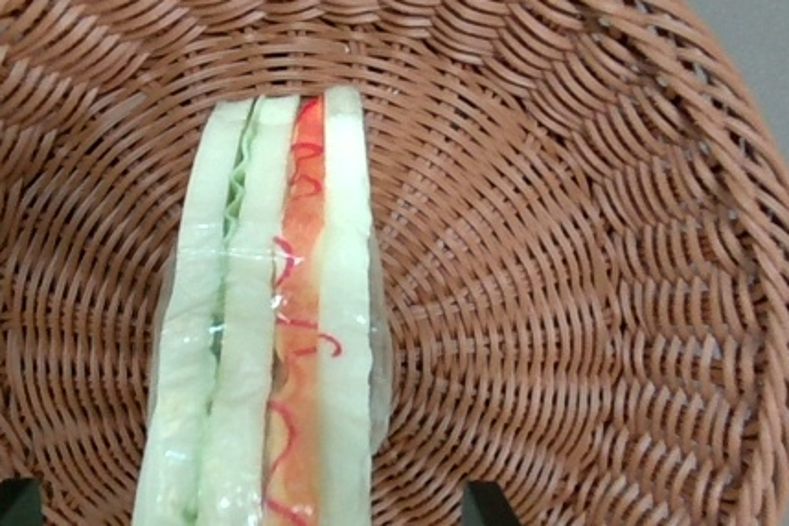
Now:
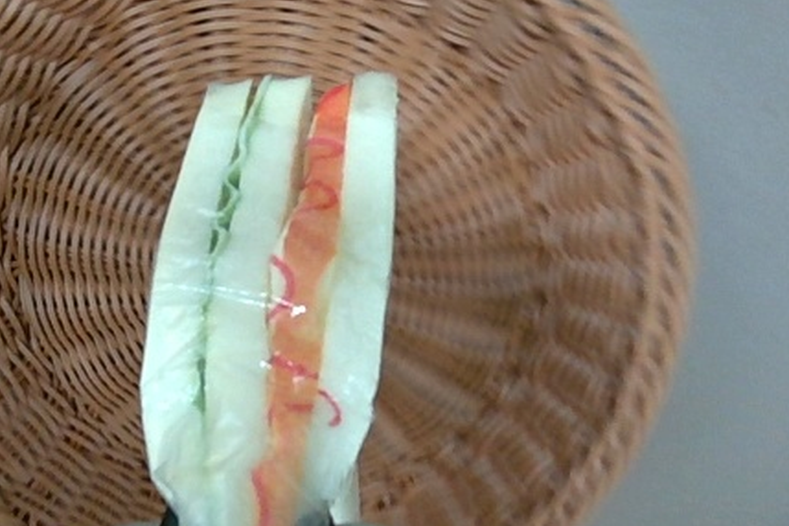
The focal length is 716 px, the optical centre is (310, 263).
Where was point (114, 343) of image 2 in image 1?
[112, 422]
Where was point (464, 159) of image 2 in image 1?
[547, 260]
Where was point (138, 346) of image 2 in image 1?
[140, 429]
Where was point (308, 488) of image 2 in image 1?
moved
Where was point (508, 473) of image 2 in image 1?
out of view
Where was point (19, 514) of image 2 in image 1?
out of view
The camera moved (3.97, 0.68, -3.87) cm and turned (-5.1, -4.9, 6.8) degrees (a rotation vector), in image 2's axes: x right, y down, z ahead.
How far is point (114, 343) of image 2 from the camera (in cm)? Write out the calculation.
Match in image 1: (112, 422)
Lens distortion: small
With the camera's turn undone = (112, 422) rotated by (5.1, 4.9, -6.8) degrees = (195, 372)
Parallax in x = 195 - 114 = 81 px
Pixels from centre = 195 - 310 = -115 px
Depth = (focal length · move right - pixels from centre · move ahead) / parallax = (716 · 3.97 - (-115) · (-3.87)) / 81 = (2842.52 - 445.05) / 81 = 2397.47 / 81 = 29.6 cm
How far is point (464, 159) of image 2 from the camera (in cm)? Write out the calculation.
Match in image 1: (547, 260)
Lens distortion: small
With the camera's turn undone = (547, 260) rotated by (5.1, 4.9, -6.8) degrees = (613, 162)
Parallax in x = 613 - 464 = 149 px
Pixels from centre = 613 - 310 = 303 px
Depth = (focal length · move right - pixels from centre · move ahead) / parallax = (716 · 3.97 - 303 · (-3.87)) / 149 = (2842.52 - (-1172.61)) / 149 = 4015.13 / 149 = 26.9 cm
